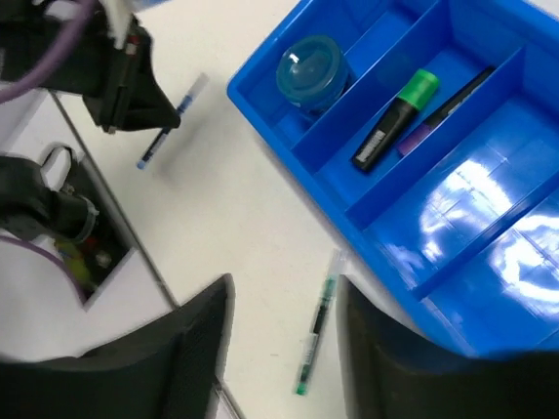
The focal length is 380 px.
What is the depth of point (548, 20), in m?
0.246
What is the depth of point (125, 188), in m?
0.533
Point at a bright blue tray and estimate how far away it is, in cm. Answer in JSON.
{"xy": [448, 244], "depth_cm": 32.6}
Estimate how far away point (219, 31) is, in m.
0.509
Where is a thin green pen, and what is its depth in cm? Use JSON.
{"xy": [337, 264], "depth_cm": 37.0}
